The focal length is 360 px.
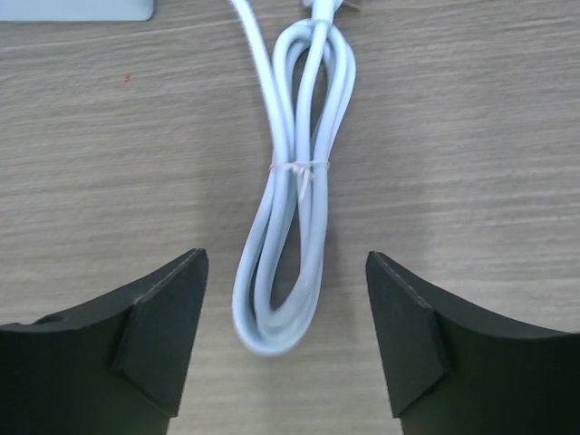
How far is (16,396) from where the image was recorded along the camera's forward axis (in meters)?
0.051

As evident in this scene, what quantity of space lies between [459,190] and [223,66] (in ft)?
0.497

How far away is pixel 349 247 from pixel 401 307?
92 millimetres

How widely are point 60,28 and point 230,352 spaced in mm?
223

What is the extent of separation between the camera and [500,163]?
19.1 centimetres

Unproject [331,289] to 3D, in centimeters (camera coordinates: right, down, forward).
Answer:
(2.2, 3.9, 19.3)

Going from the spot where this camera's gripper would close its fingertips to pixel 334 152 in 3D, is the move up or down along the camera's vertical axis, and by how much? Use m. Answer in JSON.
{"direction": "up", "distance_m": 0.054}

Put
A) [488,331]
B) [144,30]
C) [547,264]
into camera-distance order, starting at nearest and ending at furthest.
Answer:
[488,331], [547,264], [144,30]

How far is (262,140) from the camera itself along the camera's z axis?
20.2 cm

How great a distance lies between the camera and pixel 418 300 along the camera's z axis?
0.091 metres

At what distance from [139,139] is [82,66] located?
0.060 m

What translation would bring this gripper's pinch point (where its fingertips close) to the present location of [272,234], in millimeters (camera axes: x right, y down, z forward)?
(-7, -9, 33)

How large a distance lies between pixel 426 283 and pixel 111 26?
23.2 centimetres

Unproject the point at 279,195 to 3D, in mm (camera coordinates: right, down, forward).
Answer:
(-6, -11, 180)

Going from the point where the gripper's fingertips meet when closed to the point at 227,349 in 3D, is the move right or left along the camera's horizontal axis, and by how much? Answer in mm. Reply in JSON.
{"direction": "left", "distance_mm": 32}

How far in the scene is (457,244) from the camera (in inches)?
7.47

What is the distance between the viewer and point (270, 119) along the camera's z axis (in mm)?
179

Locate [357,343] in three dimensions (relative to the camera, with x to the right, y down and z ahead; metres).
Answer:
(0.035, 0.067, 0.190)

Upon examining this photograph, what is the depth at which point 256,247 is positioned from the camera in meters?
0.186

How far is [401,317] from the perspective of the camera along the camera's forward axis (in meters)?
0.103

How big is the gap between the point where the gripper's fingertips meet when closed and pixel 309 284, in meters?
0.022

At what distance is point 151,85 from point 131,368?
179mm

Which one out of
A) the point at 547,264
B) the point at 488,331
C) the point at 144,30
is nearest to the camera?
the point at 488,331

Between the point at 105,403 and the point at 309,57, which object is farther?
the point at 309,57

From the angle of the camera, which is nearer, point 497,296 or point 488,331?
point 488,331

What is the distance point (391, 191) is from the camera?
195 mm

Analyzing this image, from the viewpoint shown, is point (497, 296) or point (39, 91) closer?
point (497, 296)
